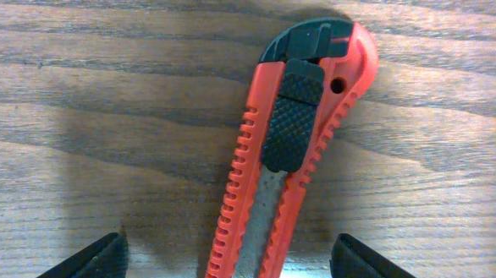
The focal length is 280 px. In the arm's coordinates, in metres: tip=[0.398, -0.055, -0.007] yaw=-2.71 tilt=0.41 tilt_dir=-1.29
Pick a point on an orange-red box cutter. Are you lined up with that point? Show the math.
Orange-red box cutter: at (327, 45)
Going straight down, the gripper lands at: (225, 249)
Offset right in the image ≈ 0.031 m
Offset up in the image ≈ 0.068 m
Image right, in the arm's axes = (cos(yaw), sin(yaw)) = (cos(-2.71), sin(-2.71)) = (-0.908, -0.418)
Image up, in the arm's axes = (-sin(yaw), cos(yaw)) = (0.418, -0.908)
Move = offset right * image right + offset up * image up = 0.031 * (-0.908, -0.418) + 0.068 * (0.418, -0.908) = (0.000, -0.075) m
Goal = tip + move = (0.398, -0.055) + (0.000, -0.075) = (0.398, -0.130) m
Length of the move = sqrt(0.000^2 + (-0.075)^2) = 0.075 m
Lined up (within 0.02 m)? 0.075 >= 0.02, so no
